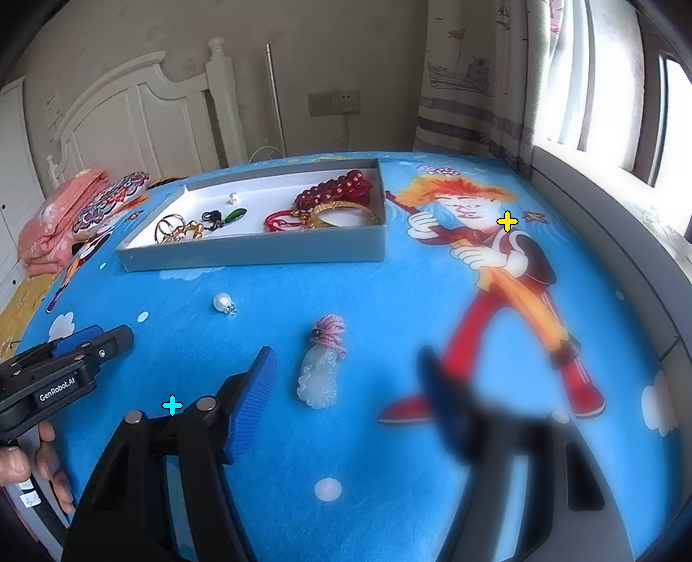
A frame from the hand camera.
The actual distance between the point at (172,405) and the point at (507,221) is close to 13.4 in.
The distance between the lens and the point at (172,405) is 5.1 in.
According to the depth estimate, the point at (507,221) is 9.8 in from the camera.
